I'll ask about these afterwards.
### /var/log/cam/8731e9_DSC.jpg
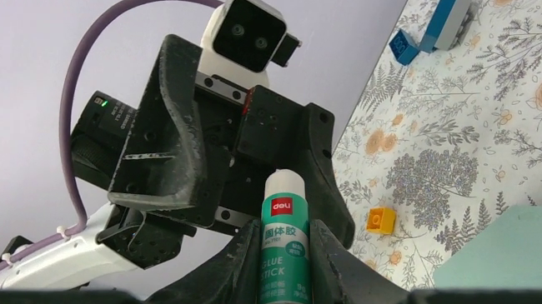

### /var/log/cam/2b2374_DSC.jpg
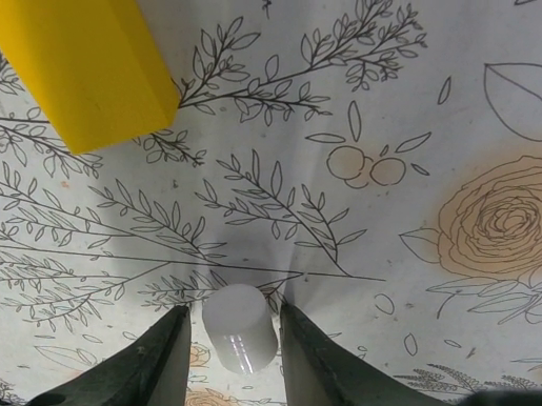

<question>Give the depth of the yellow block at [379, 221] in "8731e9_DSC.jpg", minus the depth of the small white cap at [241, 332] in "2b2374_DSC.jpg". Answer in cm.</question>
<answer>34.3 centimetres</answer>
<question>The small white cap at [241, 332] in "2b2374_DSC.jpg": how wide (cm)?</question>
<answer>2.0 centimetres</answer>
